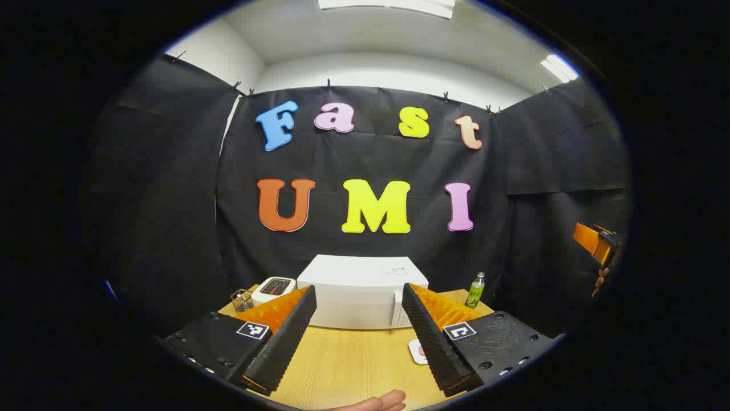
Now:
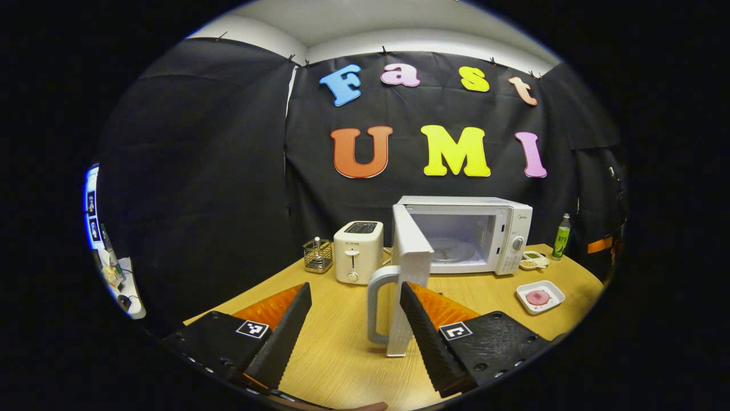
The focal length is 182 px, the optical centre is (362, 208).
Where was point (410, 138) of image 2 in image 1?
[331, 193]
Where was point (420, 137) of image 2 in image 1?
[342, 193]
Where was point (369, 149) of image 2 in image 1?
[291, 203]
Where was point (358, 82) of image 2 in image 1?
[291, 124]
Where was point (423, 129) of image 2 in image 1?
[346, 183]
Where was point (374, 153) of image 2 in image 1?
[296, 207]
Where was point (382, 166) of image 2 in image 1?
[302, 222]
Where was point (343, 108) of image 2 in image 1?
[272, 154]
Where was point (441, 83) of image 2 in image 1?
[376, 129]
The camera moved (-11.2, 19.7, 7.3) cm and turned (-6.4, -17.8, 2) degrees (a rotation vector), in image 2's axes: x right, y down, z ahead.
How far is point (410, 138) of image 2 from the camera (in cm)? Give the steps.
In image 1: (331, 193)
Lens distortion: too large to triangulate
Depth ≈ 80.0 cm
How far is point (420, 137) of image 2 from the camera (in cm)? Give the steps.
In image 1: (342, 193)
Lens distortion: too large to triangulate
Depth ≈ 78.9 cm
